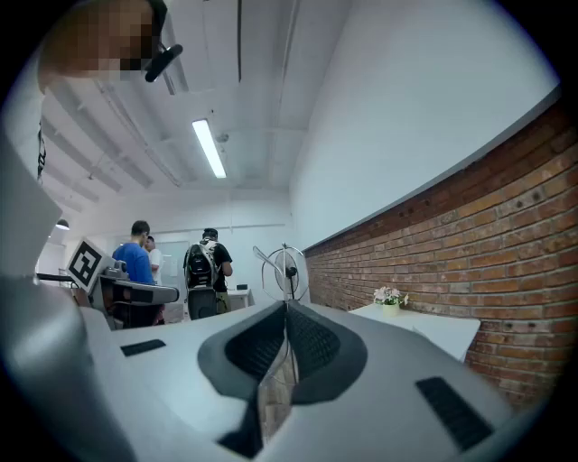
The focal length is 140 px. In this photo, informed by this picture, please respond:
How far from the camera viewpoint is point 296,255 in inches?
113.16

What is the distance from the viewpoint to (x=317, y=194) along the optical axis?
1.713m

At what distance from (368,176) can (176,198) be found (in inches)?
161.13

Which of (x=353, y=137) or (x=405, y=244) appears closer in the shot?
(x=405, y=244)

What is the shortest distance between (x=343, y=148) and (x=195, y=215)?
10.894 feet

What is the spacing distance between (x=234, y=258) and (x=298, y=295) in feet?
5.110

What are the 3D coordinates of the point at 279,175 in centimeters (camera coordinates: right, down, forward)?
(-22.6, -128.2, 295.5)

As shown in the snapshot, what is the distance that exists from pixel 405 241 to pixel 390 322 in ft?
1.629

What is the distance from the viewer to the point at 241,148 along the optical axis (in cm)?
215.6

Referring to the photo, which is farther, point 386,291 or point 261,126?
point 261,126

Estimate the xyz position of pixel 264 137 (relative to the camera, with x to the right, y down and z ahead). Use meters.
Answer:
(-0.422, -1.577, 1.993)

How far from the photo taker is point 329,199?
4.657 ft

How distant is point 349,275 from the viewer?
52.48 inches

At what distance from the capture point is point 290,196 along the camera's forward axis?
3.308m

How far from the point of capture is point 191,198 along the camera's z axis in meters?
2.986

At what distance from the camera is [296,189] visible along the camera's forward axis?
269.8 centimetres

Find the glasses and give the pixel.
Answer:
[284, 263]

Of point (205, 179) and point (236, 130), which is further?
point (205, 179)
